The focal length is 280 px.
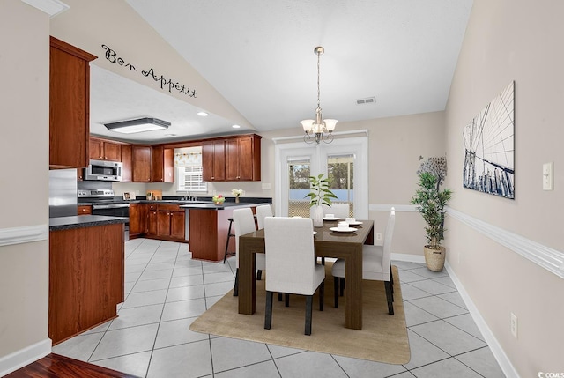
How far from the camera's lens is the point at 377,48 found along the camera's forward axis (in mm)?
3178

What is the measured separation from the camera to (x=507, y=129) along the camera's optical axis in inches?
68.2

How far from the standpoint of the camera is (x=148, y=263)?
14.1ft

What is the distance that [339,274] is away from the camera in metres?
2.53

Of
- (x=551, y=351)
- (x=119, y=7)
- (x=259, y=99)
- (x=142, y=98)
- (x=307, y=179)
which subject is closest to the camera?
(x=551, y=351)

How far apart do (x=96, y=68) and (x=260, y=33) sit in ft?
5.61

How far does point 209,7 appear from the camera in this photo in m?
2.91

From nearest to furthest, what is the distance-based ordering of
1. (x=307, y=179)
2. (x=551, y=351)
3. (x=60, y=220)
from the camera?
(x=551, y=351) < (x=60, y=220) < (x=307, y=179)

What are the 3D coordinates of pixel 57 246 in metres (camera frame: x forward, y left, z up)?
(2.03, 1.60, -0.41)

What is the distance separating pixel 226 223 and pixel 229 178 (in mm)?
1261

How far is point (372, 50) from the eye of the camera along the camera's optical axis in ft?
10.6

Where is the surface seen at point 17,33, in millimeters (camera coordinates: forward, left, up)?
(1763, 1646, 969)

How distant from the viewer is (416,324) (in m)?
2.35

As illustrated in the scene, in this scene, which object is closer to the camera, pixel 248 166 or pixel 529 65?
pixel 529 65

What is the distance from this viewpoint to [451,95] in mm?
3672

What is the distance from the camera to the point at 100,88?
3.31m

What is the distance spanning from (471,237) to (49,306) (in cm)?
347

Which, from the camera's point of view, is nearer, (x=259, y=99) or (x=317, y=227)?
(x=317, y=227)

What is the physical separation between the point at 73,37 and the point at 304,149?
3585 millimetres

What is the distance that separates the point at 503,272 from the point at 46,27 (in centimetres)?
342

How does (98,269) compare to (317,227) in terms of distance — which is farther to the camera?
(317,227)

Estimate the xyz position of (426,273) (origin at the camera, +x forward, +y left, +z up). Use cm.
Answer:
(378, -193, -113)

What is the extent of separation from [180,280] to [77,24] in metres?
2.83
